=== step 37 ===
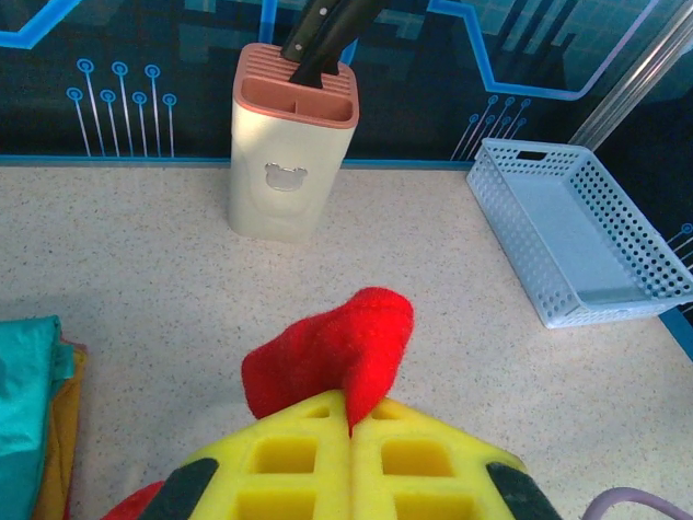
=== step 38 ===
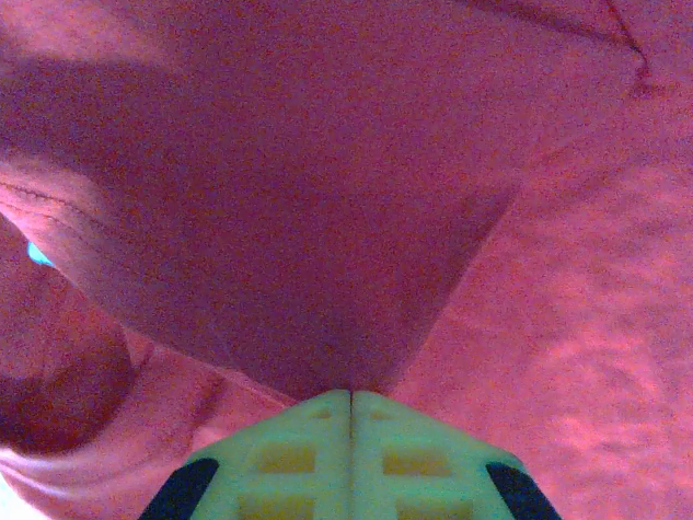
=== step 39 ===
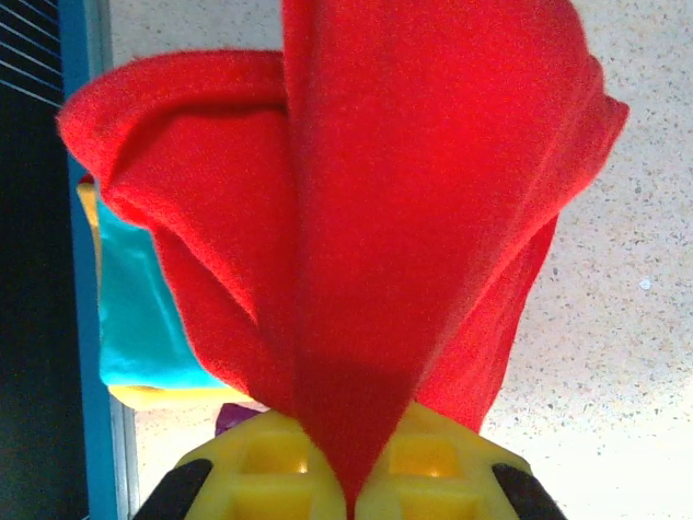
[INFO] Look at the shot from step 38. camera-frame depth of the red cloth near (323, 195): 13.4 cm
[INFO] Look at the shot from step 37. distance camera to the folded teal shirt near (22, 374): 32.0 cm
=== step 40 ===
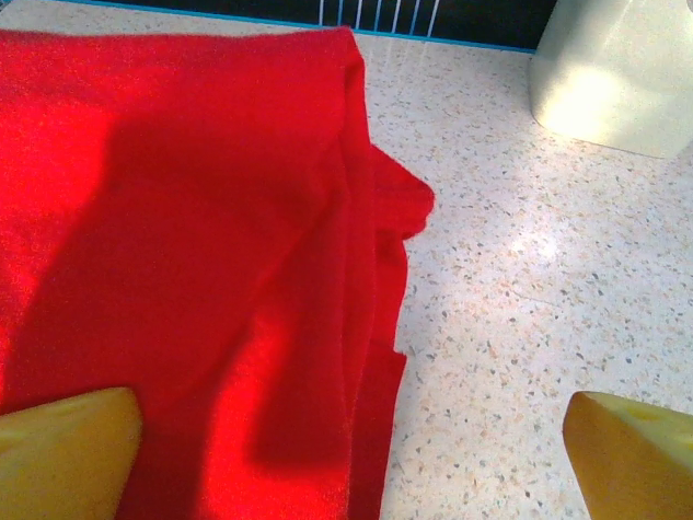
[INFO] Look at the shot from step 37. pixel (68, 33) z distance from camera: 46.9 cm
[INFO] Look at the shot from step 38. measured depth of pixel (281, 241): 13.7 cm
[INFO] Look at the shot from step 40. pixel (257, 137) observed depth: 10.8 cm
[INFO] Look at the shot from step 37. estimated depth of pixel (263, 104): 46.1 cm
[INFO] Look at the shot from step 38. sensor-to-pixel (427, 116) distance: 12.9 cm
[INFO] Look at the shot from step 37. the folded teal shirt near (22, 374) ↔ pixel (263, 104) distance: 33.2 cm
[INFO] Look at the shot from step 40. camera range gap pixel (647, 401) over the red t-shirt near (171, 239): 9.7 cm
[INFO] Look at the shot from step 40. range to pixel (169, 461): 9.1 cm
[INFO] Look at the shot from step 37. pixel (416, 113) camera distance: 70.6 cm
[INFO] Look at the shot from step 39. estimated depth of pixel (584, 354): 32.6 cm
